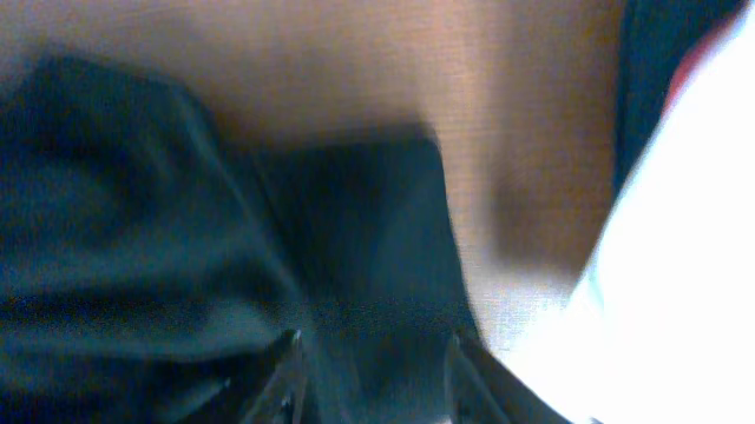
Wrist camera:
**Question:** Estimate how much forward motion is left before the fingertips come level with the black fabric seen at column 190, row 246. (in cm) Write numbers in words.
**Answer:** Nine centimetres.

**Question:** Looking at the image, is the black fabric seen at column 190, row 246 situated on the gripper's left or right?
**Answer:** Left.

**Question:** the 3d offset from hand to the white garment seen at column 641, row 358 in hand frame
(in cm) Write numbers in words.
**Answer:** Seven centimetres to the right, zero centimetres down, zero centimetres forward.

